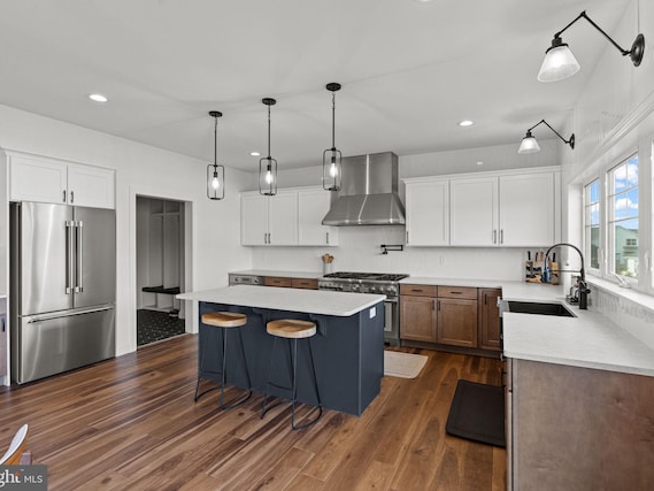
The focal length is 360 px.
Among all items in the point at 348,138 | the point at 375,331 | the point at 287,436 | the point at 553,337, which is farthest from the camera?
the point at 348,138

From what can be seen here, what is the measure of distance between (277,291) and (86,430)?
70.9 inches

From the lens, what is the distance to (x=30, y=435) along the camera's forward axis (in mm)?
2673

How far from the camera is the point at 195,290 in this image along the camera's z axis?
5.49 m

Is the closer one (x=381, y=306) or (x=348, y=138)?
(x=381, y=306)

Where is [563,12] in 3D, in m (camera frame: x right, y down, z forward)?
(1.33, -1.31, 2.01)

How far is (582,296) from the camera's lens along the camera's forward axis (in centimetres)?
277

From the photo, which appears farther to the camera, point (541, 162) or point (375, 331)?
point (541, 162)

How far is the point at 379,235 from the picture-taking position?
217 inches

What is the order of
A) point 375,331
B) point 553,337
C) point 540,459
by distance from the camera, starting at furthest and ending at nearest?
point 375,331 > point 553,337 > point 540,459

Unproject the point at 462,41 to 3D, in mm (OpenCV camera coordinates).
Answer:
(877, -1312, 2323)

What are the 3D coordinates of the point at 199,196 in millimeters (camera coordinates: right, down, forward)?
(-1933, -752, 5577)

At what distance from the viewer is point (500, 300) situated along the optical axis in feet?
11.7

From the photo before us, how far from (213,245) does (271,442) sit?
3.84m

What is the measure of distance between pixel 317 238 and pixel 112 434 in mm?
3680

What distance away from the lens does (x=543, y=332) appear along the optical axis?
2.12 meters

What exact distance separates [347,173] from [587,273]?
3.36 meters

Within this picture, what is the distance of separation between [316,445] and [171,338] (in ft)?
11.7

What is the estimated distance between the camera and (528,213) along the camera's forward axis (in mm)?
4270

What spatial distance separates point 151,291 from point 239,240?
8.18 ft

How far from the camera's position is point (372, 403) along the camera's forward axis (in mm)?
3149

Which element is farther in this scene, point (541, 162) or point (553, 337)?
point (541, 162)

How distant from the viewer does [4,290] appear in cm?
358
